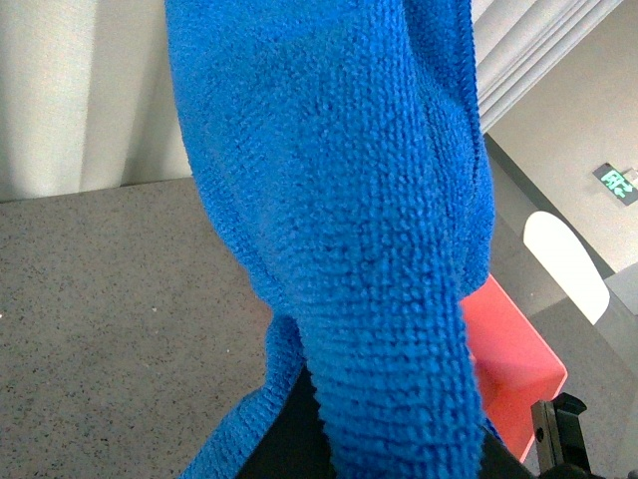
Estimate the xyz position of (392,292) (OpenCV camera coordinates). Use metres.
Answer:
(0.011, 0.007, 0.062)

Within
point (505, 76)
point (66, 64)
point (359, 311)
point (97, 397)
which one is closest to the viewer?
point (359, 311)

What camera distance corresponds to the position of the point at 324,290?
6.7 cm

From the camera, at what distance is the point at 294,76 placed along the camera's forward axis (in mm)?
77

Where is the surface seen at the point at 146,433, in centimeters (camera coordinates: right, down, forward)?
(-15.0, 16.3, 34.3)

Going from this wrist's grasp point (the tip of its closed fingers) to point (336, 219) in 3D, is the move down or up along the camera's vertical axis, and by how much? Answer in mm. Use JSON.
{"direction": "up", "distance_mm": 26}

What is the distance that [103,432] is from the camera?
1.075 feet

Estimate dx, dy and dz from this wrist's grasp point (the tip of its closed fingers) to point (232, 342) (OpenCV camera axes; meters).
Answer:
(-0.103, 0.085, 0.333)

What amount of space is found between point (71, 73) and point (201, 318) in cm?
25.8

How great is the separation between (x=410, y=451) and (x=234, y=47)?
88mm

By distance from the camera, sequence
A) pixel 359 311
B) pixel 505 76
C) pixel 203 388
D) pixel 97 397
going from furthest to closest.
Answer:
pixel 505 76 > pixel 203 388 > pixel 97 397 > pixel 359 311

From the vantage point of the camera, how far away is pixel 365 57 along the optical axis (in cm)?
7.0

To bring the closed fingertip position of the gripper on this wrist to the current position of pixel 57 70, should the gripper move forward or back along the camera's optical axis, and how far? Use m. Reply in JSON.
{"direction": "forward", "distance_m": 0.208}

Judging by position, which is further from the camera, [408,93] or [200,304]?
[200,304]

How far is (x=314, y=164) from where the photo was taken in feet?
0.232

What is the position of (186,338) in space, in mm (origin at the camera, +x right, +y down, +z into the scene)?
(-137, 97, 412)

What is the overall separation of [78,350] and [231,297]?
16.5 cm

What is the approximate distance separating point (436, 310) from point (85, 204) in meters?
0.484

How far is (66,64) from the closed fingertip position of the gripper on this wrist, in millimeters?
333

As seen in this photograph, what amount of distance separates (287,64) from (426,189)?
3.8cm

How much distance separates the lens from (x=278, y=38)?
83 millimetres

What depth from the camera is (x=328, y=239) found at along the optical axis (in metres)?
0.067

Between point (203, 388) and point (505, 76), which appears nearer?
point (203, 388)

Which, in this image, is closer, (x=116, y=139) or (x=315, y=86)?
(x=315, y=86)

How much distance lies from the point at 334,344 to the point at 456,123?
5.6cm

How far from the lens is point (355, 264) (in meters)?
0.064

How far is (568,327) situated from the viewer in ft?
2.722
